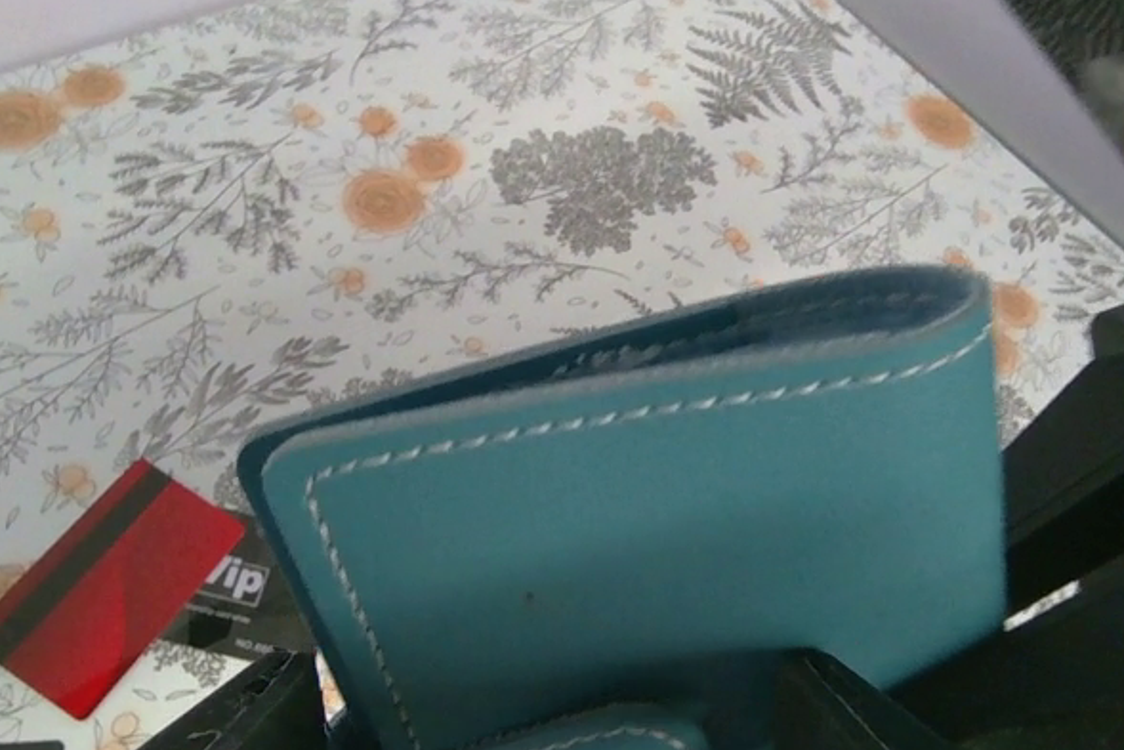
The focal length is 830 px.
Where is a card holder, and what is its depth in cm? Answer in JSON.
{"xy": [672, 497], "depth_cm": 8.1}
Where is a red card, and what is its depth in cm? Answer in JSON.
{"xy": [92, 602], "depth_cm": 30.0}
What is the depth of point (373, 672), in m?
0.09
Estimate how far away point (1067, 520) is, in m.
0.10
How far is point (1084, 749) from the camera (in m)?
0.08
